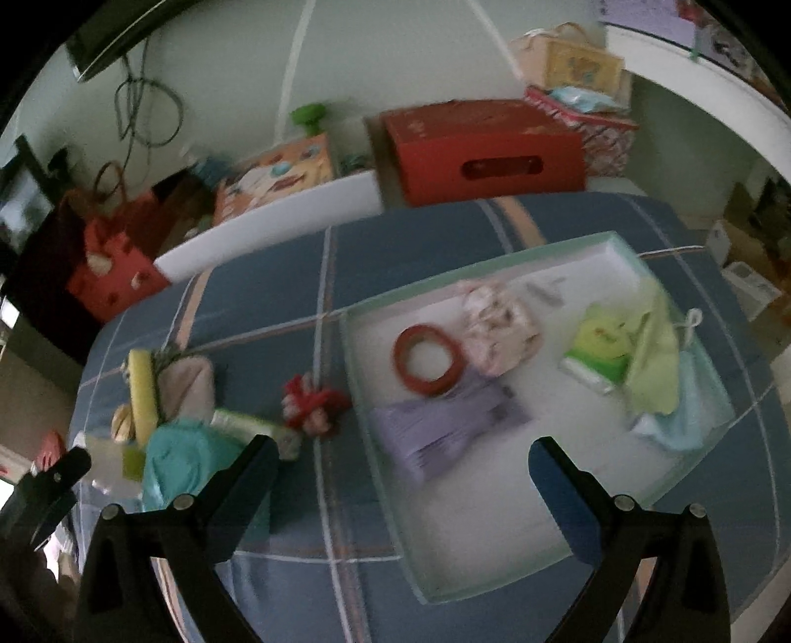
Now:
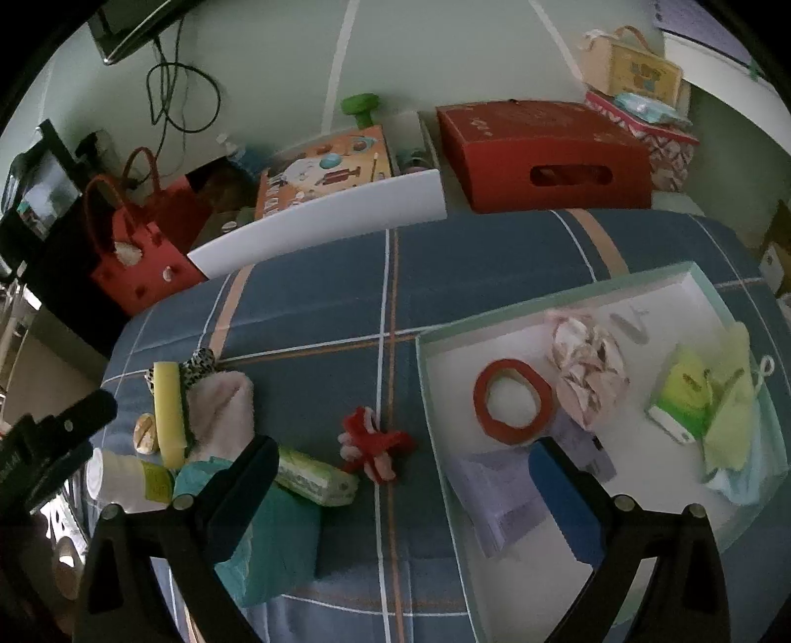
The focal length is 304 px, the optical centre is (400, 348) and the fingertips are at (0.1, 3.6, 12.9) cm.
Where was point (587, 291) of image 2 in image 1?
[498, 263]
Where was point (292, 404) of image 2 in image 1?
[247, 379]
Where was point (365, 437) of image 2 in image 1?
[303, 397]
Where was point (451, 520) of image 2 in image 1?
[373, 459]
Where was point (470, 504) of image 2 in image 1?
[389, 446]
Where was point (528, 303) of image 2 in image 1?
[439, 277]
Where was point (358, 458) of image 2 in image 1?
[298, 416]
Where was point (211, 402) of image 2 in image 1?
[179, 384]
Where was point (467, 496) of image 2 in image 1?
[386, 439]
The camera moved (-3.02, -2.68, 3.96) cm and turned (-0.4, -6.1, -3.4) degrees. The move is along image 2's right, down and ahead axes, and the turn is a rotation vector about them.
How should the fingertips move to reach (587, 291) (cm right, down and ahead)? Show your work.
Match in image 1: (498, 263)
Lens distortion: too large to triangulate
Estimated depth ~ 20.7 cm
Right of the camera ~ 14.9 cm
Down from the camera ~ -4.6 cm
Offset = (right, down, depth) - fingertips = (14.9, -4.6, 20.7) - (0.1, 3.6, 12.9) = (14.8, -8.2, 7.8) cm
Between the fingers? no
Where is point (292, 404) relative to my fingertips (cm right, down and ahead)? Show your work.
Match in image 1: (247, 379)
Lens distortion: small
With the camera's turn undone = (247, 379) rotated by (0.4, 6.1, 3.4) degrees = (284, 368)
Shift in y = 368 - 404 = -36 px
Pixels from centre = 368 - 348 = 20 px
Depth = (focal length * move down - pixels from centre * move ahead) / shift = (304 * (-2.68) - 20 * 3.96) / (-36) = (-814.72 - 79.2) / (-36) = -893.92 / (-36) = 24.8 cm
Right of the camera ~ -9.3 cm
Down from the camera ~ 4.8 cm
Offset = (right, down, depth) - fingertips = (-9.3, 4.8, 24.8) - (0.1, 3.6, 12.9) = (-9.4, 1.2, 11.9) cm
Between the fingers? no
